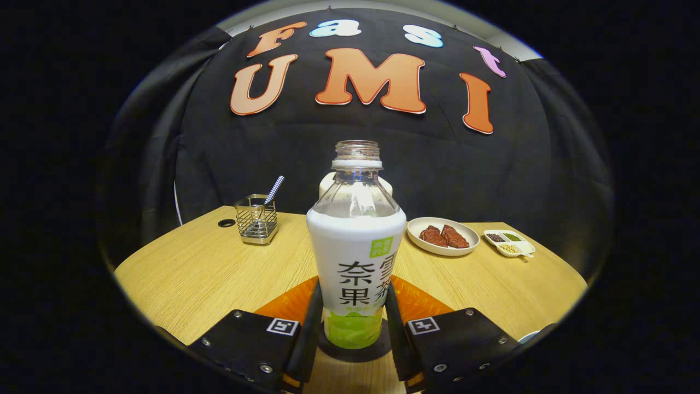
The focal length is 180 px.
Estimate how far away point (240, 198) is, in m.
0.576
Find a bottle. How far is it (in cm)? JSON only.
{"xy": [356, 216], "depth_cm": 8.2}
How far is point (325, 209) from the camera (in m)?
0.089
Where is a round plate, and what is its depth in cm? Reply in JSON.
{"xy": [419, 223], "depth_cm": 46.2}
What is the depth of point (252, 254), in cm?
28.5
